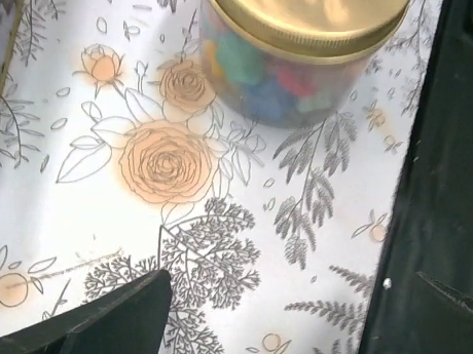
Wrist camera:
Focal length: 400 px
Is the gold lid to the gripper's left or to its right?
Right.

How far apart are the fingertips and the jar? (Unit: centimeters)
Approximately 8.4 cm.

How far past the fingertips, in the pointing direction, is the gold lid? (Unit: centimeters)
Approximately 6.2 cm.

